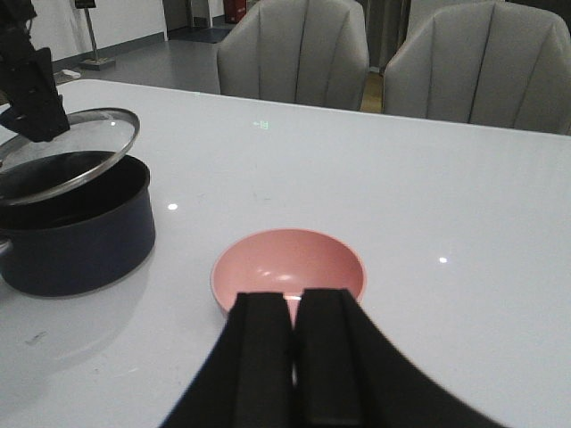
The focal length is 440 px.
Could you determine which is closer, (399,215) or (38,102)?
(38,102)

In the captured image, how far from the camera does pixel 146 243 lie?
1.571 ft

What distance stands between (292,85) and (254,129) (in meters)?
0.668

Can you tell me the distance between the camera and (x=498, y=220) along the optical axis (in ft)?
1.825

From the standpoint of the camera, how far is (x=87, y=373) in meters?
0.363

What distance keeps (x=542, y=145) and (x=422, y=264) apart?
0.427 meters

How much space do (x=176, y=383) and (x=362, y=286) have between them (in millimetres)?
169

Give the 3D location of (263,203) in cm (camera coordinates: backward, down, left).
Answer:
(-59.2, 0.0, 2.6)

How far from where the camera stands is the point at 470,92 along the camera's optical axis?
4.023ft

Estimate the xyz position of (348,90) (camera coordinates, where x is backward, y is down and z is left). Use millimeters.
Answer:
(-1284, -330, -190)

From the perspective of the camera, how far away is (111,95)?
39.35 inches

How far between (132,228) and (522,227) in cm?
45.6

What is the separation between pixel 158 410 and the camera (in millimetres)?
333

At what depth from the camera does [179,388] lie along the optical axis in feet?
1.147

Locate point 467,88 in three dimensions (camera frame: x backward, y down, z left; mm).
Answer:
(-1225, -318, -509)

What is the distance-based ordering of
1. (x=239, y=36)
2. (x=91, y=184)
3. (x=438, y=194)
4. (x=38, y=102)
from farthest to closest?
(x=239, y=36) > (x=438, y=194) > (x=91, y=184) > (x=38, y=102)

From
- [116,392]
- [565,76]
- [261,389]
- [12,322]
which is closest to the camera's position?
[261,389]

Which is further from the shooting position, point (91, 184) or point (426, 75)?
point (426, 75)

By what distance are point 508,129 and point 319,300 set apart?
0.827 metres

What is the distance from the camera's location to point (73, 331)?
0.401 meters

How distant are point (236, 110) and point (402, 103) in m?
0.527

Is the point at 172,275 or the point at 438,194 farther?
the point at 438,194

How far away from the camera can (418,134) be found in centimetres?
79.7
